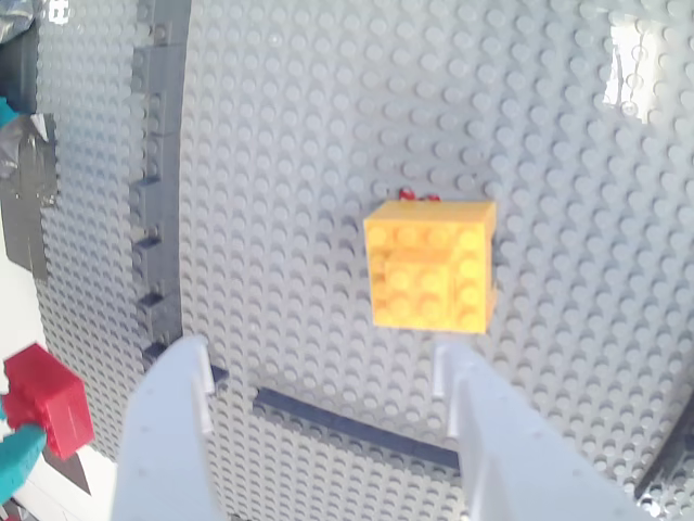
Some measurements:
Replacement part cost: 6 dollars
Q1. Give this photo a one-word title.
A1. Bricks

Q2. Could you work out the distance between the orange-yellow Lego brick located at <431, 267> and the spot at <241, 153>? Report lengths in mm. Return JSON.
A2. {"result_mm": 82}

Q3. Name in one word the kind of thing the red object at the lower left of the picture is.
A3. Block

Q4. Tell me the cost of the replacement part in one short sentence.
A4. The replacement part costs 6 dollars.

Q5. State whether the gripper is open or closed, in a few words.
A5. The gripper is open.

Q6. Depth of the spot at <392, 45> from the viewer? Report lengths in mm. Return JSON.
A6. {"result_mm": 163}

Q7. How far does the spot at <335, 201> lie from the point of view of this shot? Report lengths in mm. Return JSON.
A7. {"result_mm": 188}

